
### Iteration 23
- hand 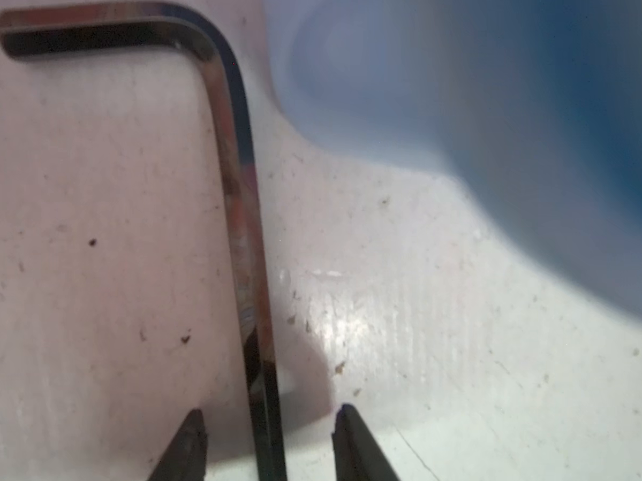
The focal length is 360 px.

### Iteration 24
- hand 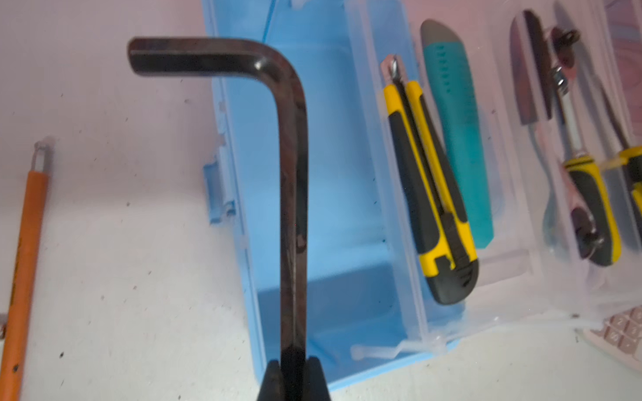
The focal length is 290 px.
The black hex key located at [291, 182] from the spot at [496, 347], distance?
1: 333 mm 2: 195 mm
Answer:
1
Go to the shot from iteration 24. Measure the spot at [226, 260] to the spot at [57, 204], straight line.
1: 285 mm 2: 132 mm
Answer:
2
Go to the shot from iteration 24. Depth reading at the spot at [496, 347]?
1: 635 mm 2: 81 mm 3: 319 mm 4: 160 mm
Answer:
3

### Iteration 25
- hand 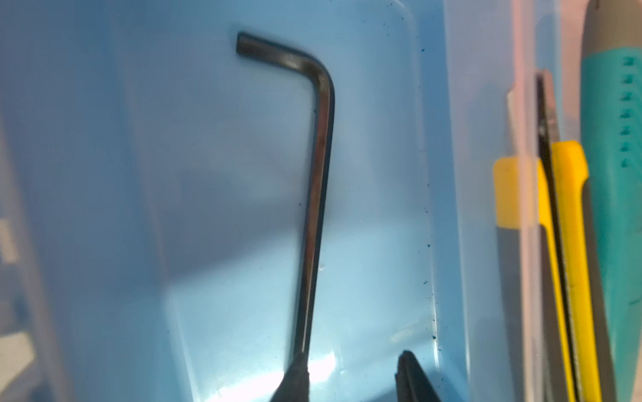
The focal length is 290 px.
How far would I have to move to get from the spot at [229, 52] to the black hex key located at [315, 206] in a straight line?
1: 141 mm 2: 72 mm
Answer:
2

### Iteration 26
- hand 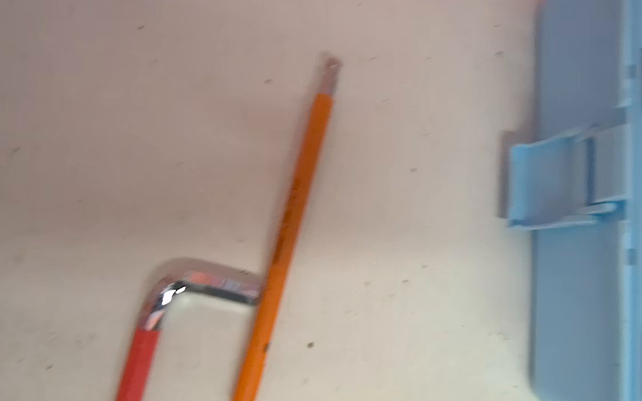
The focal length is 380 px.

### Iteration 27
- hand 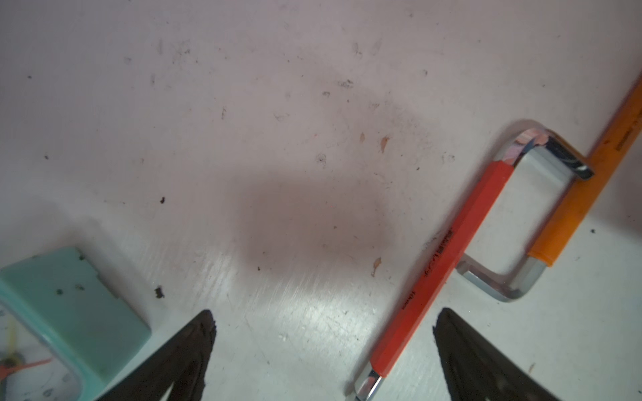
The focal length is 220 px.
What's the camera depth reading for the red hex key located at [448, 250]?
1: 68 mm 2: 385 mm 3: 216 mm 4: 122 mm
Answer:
4
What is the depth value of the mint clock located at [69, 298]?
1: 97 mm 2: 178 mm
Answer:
1

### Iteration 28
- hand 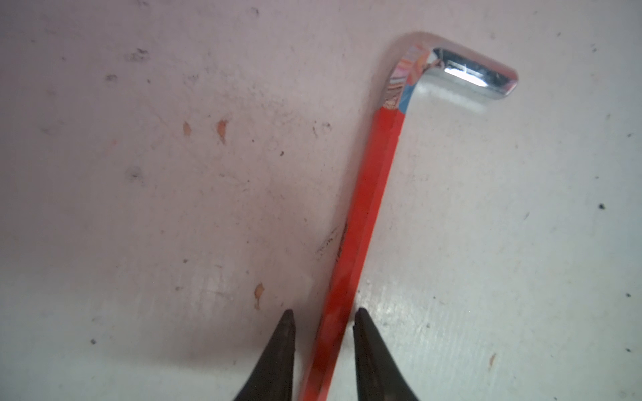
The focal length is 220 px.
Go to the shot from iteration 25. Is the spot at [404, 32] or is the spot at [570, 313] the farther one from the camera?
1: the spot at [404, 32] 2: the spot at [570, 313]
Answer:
1
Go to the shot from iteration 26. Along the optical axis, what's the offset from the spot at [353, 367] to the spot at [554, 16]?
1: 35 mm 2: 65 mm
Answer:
1
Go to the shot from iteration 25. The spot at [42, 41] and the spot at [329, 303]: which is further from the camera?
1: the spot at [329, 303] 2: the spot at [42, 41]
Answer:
1
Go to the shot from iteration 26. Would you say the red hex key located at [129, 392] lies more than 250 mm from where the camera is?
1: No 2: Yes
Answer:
1
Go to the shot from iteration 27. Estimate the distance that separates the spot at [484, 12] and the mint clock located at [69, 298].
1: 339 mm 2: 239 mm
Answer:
2
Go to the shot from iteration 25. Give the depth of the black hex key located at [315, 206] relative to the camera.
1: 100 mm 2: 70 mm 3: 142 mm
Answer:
3
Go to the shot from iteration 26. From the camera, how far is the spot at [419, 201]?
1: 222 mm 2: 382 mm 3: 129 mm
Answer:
1
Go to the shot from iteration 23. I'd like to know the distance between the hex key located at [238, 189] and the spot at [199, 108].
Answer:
19 mm
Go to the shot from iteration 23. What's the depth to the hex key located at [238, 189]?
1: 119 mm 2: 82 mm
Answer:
2
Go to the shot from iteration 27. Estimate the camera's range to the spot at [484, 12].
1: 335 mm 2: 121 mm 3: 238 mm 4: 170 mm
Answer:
2
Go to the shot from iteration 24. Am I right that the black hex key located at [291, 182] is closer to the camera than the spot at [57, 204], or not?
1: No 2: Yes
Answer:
2
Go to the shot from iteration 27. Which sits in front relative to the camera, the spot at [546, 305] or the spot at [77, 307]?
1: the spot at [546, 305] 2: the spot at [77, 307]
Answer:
2
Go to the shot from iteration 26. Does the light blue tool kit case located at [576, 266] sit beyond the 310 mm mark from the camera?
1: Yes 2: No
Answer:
2
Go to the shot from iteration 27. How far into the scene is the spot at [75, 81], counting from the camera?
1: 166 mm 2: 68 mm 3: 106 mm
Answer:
3
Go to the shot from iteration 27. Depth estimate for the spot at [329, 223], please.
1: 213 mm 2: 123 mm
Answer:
2
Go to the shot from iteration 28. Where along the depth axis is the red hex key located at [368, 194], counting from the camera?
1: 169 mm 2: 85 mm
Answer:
2
